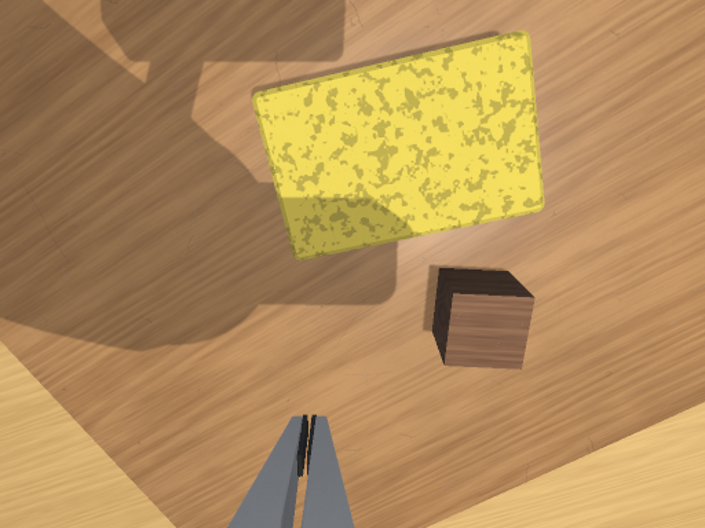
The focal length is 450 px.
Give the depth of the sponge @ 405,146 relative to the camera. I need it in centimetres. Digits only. 17.0
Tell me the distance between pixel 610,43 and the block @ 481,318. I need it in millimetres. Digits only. 123
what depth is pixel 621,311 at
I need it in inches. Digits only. 8.6
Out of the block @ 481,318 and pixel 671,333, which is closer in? block @ 481,318
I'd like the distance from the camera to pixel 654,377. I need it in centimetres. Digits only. 23.0
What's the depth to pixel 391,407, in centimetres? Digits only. 23.7
